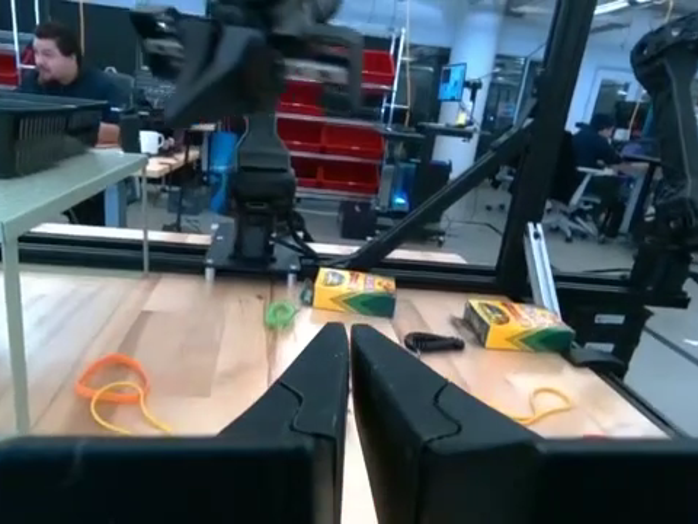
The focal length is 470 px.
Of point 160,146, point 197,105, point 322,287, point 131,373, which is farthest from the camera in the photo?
point 160,146

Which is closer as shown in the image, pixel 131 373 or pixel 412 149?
pixel 131 373

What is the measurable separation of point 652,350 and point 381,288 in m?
2.598

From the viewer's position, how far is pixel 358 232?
3.789 m

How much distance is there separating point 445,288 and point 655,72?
42.2cm

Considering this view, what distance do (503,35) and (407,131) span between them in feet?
4.511

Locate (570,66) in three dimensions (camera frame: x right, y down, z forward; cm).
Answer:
(26.2, -23.2, 58.3)

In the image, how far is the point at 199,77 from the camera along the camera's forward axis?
298 millimetres

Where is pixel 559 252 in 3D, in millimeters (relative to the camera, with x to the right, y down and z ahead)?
(1475, -66, 3463)

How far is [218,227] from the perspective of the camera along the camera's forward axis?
716 millimetres

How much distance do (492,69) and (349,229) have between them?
1970mm

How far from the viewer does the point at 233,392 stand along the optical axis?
37.9 centimetres

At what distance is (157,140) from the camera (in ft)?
6.389

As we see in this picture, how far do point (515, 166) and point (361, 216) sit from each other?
10.254 ft

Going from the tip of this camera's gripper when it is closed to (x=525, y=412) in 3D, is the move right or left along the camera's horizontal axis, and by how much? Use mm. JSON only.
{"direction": "right", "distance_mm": 149}

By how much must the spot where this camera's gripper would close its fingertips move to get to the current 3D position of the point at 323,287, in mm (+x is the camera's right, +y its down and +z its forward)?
(-32, 10, 449)

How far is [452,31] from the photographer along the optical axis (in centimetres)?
424.0

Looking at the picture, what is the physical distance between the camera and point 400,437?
69 mm

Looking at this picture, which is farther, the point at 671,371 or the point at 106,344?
the point at 671,371

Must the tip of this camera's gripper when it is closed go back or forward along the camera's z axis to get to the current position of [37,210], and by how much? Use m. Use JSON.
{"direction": "forward", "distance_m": 0.168}

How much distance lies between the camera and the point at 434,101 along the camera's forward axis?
13.066 ft

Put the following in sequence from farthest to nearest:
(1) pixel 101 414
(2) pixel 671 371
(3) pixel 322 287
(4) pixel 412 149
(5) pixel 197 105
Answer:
(4) pixel 412 149 > (2) pixel 671 371 > (3) pixel 322 287 > (1) pixel 101 414 > (5) pixel 197 105

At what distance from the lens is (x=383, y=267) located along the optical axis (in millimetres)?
677

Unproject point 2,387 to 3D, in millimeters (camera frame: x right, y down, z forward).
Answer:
(-269, 98, 339)

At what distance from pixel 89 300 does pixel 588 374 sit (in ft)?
1.746

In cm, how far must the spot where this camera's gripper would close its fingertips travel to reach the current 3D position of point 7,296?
24.9
